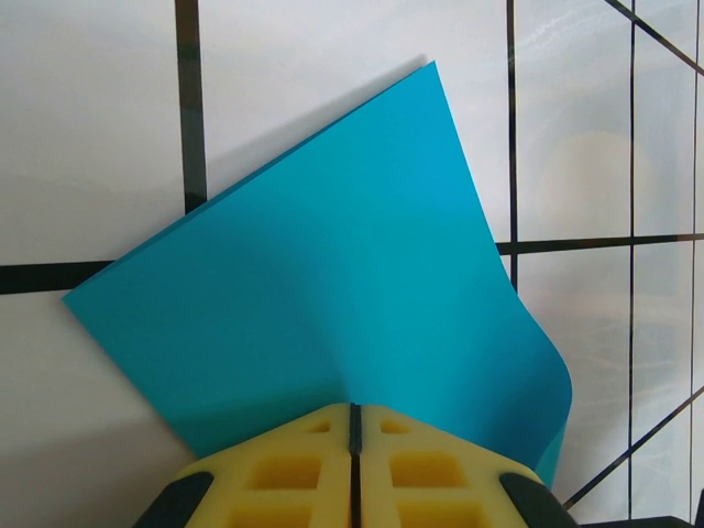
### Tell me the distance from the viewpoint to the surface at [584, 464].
around 0.175 m

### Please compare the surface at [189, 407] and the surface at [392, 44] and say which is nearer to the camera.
the surface at [189, 407]

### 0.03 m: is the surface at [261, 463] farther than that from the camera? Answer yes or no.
yes

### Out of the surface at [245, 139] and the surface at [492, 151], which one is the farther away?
the surface at [492, 151]

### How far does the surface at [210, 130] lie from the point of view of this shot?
around 0.077 m

